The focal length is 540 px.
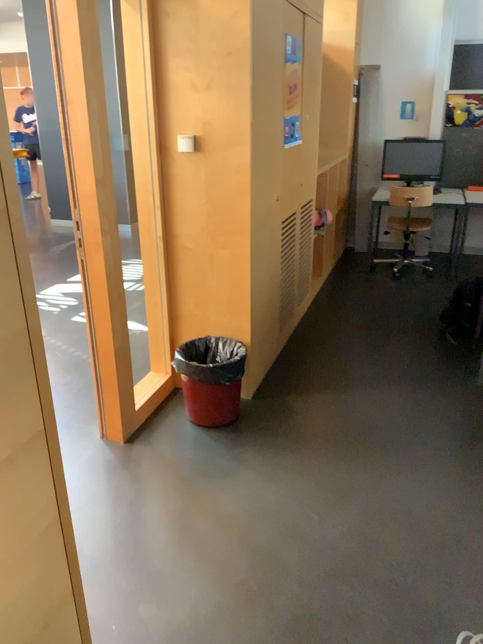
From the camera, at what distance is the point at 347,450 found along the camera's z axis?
256cm

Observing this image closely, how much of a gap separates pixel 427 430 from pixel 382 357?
853 millimetres

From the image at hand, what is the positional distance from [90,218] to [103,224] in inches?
2.3

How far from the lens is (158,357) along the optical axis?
3.12 meters

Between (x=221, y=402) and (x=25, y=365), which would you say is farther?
(x=221, y=402)

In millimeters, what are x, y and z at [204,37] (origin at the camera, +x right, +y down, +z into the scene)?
(-166, -1252, 2420)

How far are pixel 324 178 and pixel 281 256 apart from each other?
1.68m

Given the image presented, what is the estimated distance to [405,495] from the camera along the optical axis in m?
2.26

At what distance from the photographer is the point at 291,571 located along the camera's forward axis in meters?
1.90

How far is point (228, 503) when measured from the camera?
222 cm

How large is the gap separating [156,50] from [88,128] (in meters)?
0.66

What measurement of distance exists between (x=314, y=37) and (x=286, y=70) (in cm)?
44

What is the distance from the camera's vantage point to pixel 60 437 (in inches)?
104

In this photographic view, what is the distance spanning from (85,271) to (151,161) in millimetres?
704

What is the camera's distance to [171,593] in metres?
1.81

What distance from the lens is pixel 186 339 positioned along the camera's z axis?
3016 millimetres

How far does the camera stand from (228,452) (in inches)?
101

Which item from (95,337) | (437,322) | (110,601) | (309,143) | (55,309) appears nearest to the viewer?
(110,601)

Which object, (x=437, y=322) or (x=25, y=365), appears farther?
(x=437, y=322)

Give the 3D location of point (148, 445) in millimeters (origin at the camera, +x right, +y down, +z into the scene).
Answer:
(-448, 635, 2611)

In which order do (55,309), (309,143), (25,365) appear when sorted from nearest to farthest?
1. (25,365)
2. (309,143)
3. (55,309)

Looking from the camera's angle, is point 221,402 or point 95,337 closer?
point 95,337

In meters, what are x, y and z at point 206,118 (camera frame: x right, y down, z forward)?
(-0.16, -0.94, 2.56)
